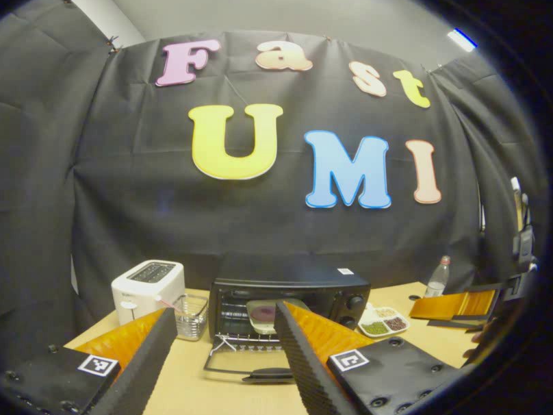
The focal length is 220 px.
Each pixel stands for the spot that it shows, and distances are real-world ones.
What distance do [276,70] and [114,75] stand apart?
2.605 feet

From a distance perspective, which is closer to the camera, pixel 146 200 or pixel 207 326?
pixel 207 326

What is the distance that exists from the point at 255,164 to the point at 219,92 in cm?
38.5

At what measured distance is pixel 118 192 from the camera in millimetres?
662

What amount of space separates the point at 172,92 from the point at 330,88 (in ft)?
2.22

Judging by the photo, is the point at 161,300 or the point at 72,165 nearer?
the point at 161,300

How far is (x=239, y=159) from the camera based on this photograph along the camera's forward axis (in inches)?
28.73

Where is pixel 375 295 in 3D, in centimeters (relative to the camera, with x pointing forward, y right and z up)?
(71.2, 39.8, -36.1)

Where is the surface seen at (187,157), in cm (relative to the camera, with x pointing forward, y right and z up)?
(71.1, -30.6, 20.4)

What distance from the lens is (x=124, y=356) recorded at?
6.1 cm

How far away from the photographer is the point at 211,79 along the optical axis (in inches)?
29.45

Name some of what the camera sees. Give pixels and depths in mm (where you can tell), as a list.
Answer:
- toaster (148, 290): 369 mm
- clear container (192, 317)
- electric oven (289, 292): 414 mm
- tabletop (217, 412)

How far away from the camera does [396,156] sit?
83.5 centimetres

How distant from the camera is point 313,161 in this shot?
2.554 ft

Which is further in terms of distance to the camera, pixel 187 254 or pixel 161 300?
pixel 187 254

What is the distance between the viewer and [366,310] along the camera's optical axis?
1.876 ft

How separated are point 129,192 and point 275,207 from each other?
21.37 inches

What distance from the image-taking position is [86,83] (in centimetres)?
56.6
